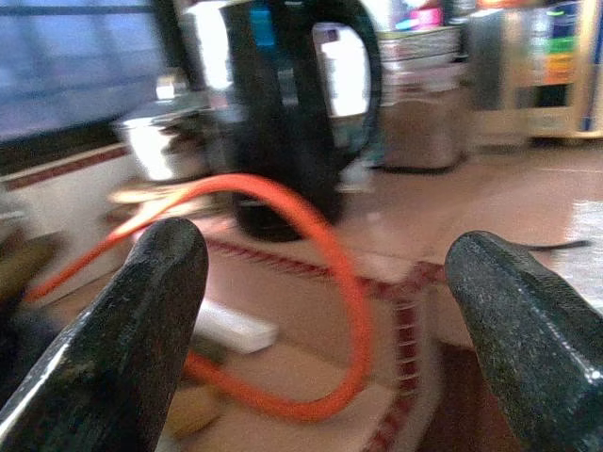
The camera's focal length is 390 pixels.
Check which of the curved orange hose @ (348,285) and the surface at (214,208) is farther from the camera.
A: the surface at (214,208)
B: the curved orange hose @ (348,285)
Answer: A
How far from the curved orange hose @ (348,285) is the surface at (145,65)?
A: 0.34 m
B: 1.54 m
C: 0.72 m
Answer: C
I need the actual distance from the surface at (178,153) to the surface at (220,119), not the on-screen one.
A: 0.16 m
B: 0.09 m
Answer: A
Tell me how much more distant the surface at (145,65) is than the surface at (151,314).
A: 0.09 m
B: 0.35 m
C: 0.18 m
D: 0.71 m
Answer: D
